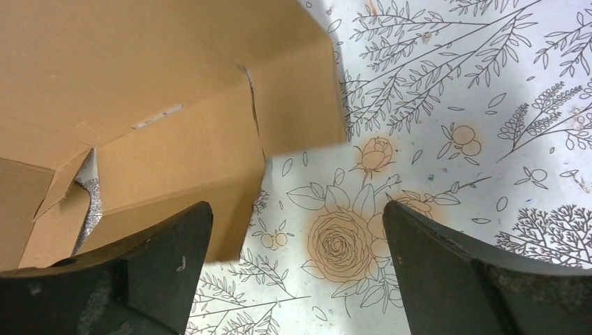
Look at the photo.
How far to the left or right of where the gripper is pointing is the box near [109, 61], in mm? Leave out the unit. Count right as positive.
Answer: -112
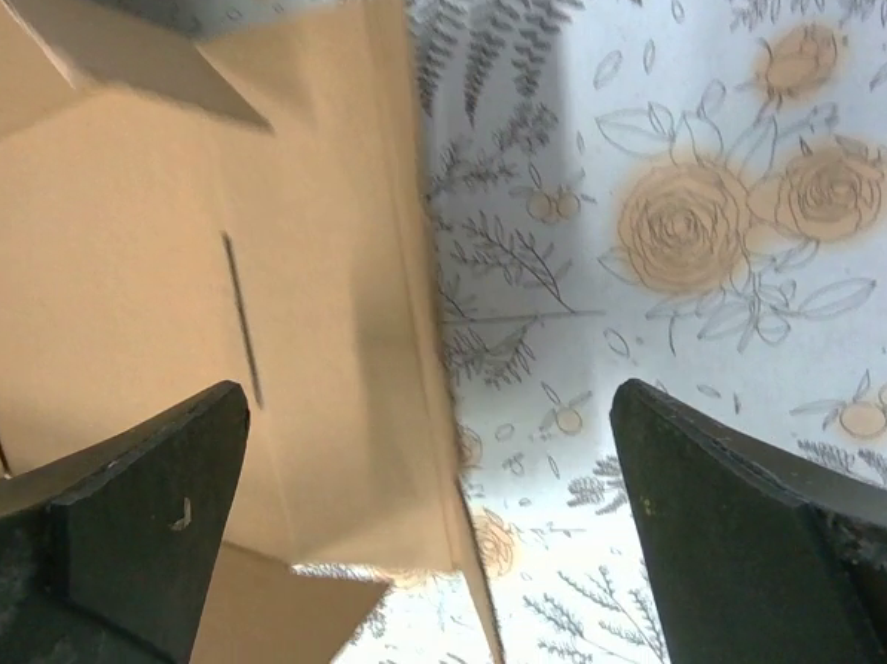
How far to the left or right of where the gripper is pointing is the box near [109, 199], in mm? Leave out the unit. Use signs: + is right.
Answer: -126
